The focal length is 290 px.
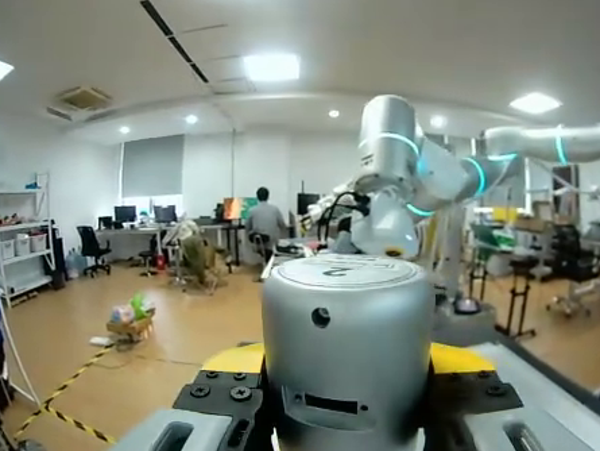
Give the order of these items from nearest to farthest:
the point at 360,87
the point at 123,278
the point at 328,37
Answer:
the point at 328,37
the point at 360,87
the point at 123,278

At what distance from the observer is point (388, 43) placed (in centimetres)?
225.7

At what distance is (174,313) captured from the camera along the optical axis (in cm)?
276.3

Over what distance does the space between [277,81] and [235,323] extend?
2.844m

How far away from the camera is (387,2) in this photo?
63.47 inches

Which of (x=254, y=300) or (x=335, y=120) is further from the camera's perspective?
(x=335, y=120)

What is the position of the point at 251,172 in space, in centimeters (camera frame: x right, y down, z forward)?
(-85.8, -91.1, 486.5)

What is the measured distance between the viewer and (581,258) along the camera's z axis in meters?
1.942

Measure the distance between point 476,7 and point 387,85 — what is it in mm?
1900

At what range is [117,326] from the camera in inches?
77.03

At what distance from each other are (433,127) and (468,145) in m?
0.807

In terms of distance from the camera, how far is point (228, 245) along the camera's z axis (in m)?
4.813

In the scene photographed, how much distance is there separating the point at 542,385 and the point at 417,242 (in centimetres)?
40.4

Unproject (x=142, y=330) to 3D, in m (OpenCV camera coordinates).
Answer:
(-1.406, 0.879, 2.091)

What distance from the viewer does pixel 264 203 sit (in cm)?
416.4

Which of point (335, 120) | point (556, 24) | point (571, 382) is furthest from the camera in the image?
point (335, 120)

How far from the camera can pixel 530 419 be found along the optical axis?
1.53 inches

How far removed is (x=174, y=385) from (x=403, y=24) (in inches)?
127.88

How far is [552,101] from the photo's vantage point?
8.367 feet

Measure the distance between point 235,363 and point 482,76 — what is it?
3.700m

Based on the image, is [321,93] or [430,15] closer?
[430,15]

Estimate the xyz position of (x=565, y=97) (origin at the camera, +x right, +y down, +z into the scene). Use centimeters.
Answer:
(343.1, -176.6, 226.7)

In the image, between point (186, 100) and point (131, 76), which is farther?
point (186, 100)
